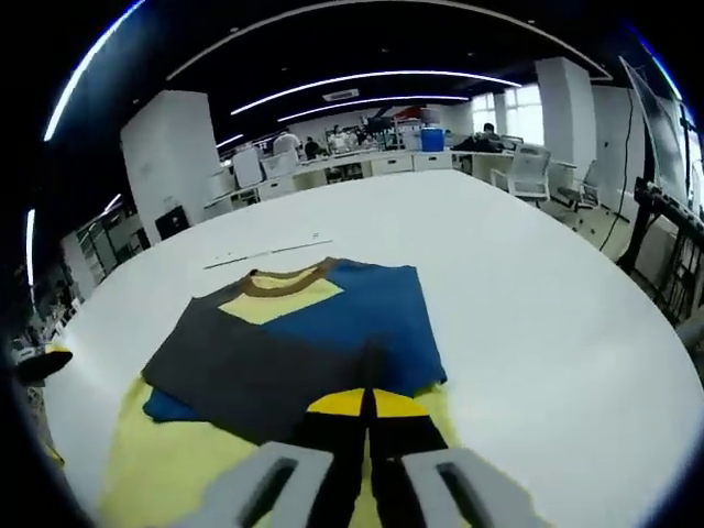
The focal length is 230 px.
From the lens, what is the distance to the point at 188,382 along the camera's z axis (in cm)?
16.4

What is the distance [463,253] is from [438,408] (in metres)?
0.216

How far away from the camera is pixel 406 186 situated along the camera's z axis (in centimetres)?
67.0

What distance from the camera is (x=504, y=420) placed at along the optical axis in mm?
109

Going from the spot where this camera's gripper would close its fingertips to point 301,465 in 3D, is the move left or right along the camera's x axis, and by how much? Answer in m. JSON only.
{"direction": "left", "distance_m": 0.029}

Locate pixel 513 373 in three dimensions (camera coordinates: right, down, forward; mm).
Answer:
(111, 68, 136)

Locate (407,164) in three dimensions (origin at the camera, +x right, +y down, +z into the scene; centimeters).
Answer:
(42.7, -111.7, 197.8)

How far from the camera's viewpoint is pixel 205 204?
2.295 m

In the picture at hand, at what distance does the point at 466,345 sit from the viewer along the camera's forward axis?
6.64 inches

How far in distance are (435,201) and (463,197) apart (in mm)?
85

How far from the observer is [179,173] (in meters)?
1.898

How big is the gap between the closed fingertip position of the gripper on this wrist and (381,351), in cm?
4.5

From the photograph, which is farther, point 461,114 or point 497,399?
point 461,114

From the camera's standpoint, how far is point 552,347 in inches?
5.54

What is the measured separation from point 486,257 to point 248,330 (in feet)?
0.976

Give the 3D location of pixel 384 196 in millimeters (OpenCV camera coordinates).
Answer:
(59, -232, 597)

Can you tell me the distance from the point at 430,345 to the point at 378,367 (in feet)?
0.139

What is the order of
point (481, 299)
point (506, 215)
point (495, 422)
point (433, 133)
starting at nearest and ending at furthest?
point (495, 422) → point (481, 299) → point (506, 215) → point (433, 133)

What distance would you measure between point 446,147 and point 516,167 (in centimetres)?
79.9

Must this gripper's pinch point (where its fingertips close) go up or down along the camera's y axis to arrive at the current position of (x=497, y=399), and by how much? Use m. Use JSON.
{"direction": "down", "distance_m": 0.025}

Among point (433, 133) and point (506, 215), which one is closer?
point (506, 215)

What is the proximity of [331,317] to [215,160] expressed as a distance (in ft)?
11.560

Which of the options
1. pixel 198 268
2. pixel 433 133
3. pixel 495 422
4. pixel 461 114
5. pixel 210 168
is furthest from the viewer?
pixel 461 114

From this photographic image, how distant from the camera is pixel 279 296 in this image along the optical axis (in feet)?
0.870

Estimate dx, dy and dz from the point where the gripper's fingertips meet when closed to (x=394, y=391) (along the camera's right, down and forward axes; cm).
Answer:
(1.0, 1.7, 1.3)

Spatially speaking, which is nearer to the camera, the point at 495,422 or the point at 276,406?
the point at 495,422

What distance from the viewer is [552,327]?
156mm
